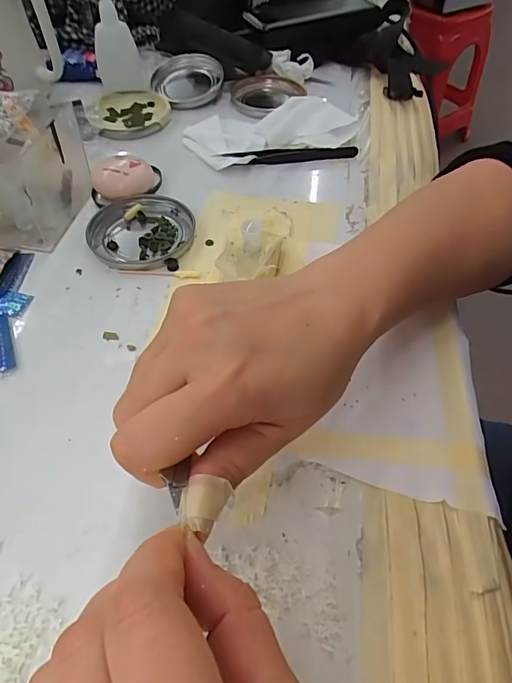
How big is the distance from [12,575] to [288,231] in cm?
24.3

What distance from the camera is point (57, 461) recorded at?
0.785ft

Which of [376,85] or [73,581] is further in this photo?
[376,85]

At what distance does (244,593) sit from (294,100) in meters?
0.440

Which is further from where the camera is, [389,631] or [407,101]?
[407,101]

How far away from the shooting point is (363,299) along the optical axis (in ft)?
0.676

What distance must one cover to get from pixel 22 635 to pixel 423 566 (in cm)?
17.5

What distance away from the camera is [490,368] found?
1396 mm

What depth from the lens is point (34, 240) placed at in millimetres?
333

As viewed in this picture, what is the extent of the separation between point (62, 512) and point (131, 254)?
0.607ft

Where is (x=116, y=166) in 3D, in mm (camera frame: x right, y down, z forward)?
(-113, -141, 366)

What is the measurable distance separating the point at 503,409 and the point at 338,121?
1270 millimetres

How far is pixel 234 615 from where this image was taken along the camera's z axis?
0.129 meters

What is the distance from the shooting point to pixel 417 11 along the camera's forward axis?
1.511 m

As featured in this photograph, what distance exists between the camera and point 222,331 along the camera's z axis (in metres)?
0.165

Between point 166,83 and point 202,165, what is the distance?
0.595 ft

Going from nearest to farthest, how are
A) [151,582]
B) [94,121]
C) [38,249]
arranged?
[151,582] → [38,249] → [94,121]

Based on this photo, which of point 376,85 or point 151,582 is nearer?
point 151,582

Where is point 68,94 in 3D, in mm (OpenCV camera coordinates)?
(-205, -269, 492)

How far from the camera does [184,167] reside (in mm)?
407

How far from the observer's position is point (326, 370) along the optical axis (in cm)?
17.9

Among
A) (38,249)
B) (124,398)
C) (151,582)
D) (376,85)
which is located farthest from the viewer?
(376,85)

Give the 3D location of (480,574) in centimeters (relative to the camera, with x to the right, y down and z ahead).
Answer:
(10.0, 10.3, 20.0)
